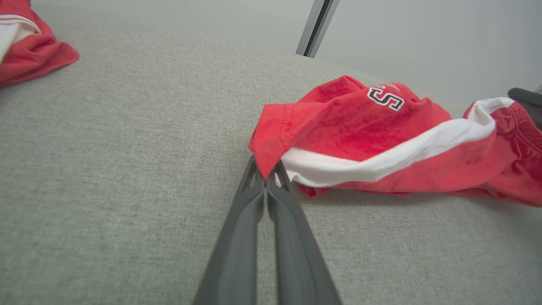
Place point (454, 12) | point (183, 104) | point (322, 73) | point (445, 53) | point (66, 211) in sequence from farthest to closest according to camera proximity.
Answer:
point (445, 53) > point (454, 12) > point (322, 73) > point (183, 104) > point (66, 211)

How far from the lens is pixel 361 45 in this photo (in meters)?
0.675

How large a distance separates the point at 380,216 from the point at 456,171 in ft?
0.228

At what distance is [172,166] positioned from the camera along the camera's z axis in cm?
14.0

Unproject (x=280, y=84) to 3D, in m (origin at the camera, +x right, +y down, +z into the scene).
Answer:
(0.010, -0.074, 0.248)

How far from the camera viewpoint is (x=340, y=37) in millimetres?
655

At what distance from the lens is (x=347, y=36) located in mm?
654

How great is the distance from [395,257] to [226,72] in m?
0.235

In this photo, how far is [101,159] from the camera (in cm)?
13.0

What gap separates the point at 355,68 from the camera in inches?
28.68

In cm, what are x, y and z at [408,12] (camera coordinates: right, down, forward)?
(41.6, -40.6, 61.2)

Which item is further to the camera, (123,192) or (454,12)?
(454,12)

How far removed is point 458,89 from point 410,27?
1.224 feet

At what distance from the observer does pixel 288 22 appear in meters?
0.606

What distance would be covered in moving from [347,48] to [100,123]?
0.720m

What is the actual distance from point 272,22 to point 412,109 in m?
0.587

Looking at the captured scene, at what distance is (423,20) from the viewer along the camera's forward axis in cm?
62.7

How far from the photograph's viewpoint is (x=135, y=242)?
10.6cm

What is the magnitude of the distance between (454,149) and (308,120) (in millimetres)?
123

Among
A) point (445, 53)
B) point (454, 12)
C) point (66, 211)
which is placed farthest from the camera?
point (445, 53)

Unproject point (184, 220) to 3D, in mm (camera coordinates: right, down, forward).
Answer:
(-50, 43, 120)

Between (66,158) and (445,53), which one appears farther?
(445,53)

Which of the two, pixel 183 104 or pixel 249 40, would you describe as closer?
pixel 183 104
